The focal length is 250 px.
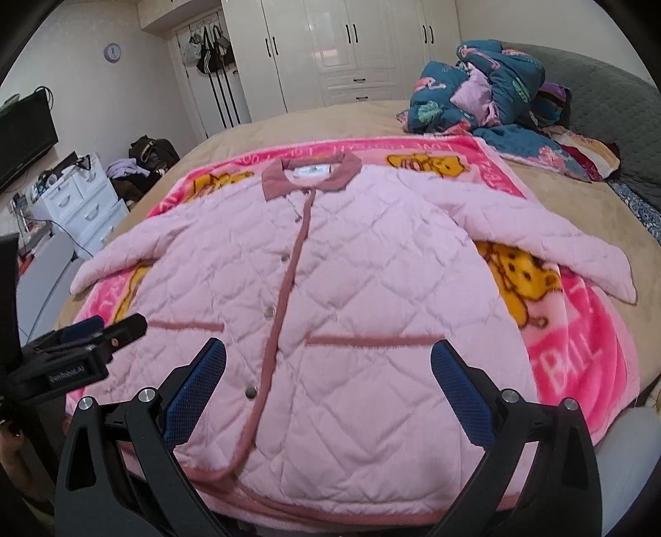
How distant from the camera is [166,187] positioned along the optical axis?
85.7cm

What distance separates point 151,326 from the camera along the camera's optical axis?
11.69 inches

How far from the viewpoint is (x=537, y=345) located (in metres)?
0.21

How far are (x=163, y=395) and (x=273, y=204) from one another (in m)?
0.47

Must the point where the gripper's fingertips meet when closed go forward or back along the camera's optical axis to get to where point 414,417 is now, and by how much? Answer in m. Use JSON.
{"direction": "forward", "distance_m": 0.050}

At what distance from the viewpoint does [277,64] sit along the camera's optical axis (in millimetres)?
1896

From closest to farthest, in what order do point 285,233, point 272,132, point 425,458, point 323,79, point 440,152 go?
point 425,458 → point 285,233 → point 440,152 → point 272,132 → point 323,79

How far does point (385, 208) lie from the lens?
418 mm

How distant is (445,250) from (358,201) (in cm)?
19.7

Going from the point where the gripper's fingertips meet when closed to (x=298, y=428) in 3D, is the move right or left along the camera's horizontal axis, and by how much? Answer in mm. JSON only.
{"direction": "left", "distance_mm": 28}

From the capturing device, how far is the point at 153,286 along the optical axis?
36.5cm

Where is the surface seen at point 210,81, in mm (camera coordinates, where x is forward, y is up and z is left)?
(2343, 2464, 1541)

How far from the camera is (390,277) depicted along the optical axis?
303mm

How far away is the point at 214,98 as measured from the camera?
2540 mm

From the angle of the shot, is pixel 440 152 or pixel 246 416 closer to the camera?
pixel 246 416

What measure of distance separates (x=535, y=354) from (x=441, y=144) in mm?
715

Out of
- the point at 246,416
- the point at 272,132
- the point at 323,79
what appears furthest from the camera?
the point at 323,79

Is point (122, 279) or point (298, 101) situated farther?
point (298, 101)

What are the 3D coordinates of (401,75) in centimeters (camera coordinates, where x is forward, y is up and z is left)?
(200.0, 206.4, -76.8)

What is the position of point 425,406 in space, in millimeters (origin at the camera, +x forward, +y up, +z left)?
(185, -116, -83)

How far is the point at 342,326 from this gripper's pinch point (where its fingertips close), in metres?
0.14

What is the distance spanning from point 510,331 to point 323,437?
21.7 centimetres

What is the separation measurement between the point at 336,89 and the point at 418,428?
2.83m

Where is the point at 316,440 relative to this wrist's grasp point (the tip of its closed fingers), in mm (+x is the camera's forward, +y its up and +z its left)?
(48, -105, 11)

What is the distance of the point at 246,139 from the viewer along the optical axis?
115.2cm

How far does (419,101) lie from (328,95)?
1883mm

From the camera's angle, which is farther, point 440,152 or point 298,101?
point 298,101
